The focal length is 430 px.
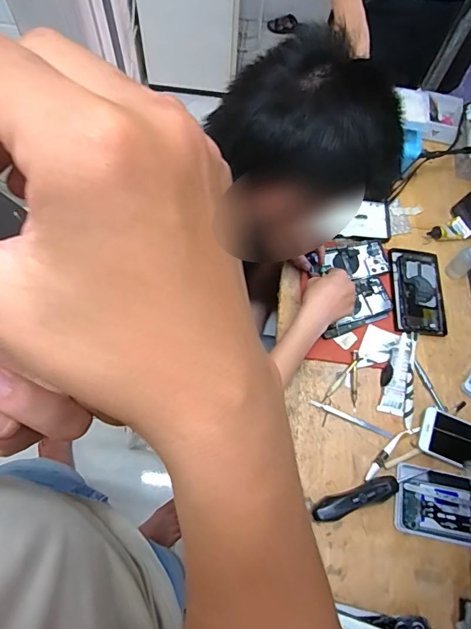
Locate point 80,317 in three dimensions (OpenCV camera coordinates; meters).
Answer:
(-0.040, 0.001, 0.111)

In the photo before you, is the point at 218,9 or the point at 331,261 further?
the point at 218,9

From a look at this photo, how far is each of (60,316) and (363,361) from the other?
0.693 metres

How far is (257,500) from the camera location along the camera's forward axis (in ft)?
0.459

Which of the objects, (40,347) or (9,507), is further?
(9,507)

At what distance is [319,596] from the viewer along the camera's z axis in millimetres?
177

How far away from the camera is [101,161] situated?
9.5 cm

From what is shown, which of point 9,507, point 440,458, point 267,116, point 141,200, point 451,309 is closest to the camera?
point 141,200

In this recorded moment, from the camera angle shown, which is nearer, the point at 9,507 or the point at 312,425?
the point at 9,507

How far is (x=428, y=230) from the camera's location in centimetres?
85.4

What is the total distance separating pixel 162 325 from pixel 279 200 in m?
0.441

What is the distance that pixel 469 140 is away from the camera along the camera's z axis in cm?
86.7

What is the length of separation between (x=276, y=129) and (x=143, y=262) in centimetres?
39.6

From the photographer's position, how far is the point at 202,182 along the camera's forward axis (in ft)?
0.401

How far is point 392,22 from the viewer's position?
86.0 centimetres

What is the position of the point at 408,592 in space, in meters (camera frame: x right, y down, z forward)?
(0.248, 0.399, 0.613)

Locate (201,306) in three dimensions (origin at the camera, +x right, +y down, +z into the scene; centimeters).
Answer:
(-1.0, -0.2, 12.2)

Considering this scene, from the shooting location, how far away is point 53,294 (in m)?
0.111

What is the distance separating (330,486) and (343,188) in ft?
1.487

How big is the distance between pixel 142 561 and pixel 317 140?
1.713ft

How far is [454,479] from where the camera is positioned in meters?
0.663

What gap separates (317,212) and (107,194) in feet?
1.521

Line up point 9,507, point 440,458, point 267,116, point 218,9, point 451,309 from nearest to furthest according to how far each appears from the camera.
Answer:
point 9,507, point 267,116, point 440,458, point 451,309, point 218,9
